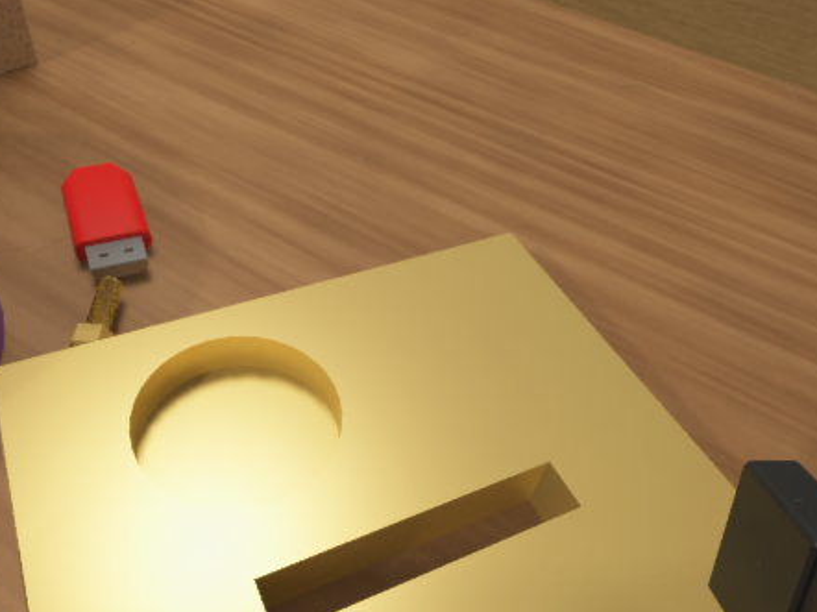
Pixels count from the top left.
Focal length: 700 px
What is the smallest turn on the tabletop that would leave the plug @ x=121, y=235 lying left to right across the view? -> Around 65°
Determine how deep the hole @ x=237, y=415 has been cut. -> Around 1.0 cm
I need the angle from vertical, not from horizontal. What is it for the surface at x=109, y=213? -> Around 90°
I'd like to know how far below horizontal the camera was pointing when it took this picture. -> Around 45°
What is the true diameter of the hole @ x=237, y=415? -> Around 4.1 cm
